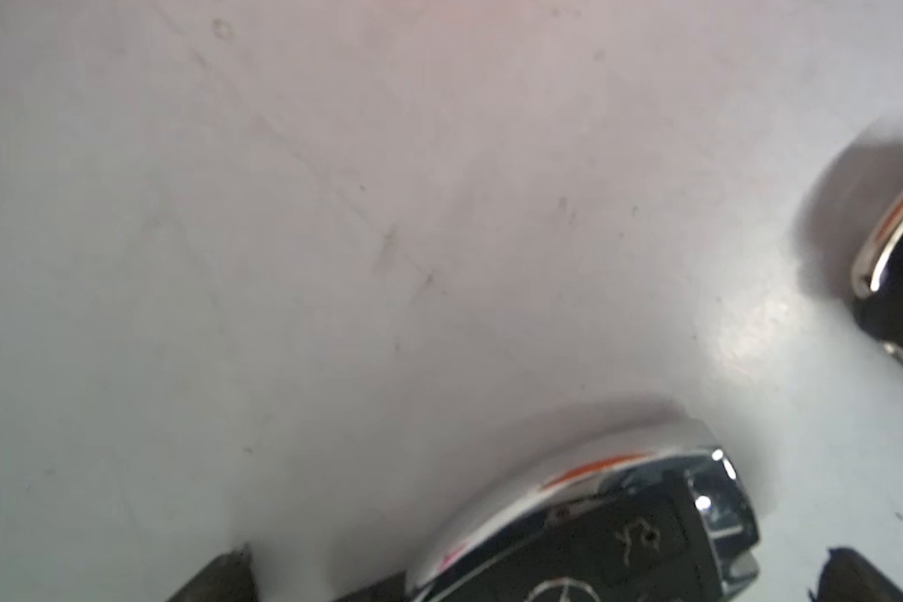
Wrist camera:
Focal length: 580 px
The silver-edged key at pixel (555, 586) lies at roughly 8.9 cm from the camera.
